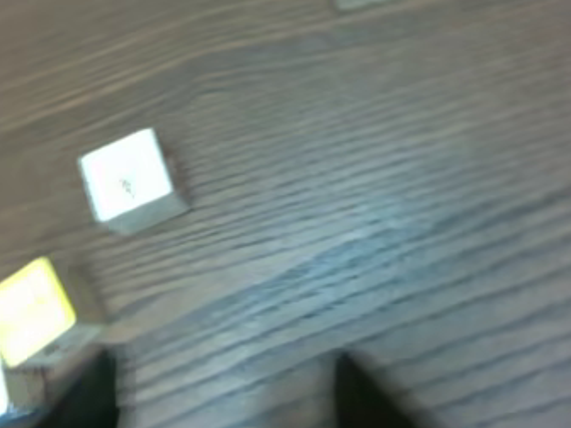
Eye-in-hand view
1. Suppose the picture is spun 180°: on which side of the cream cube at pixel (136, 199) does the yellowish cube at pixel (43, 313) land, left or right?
Right.
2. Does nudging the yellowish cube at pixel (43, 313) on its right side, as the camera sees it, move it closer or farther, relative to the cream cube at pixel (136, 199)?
Farther.
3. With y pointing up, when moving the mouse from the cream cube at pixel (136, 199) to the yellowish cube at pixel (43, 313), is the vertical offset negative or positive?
Negative.
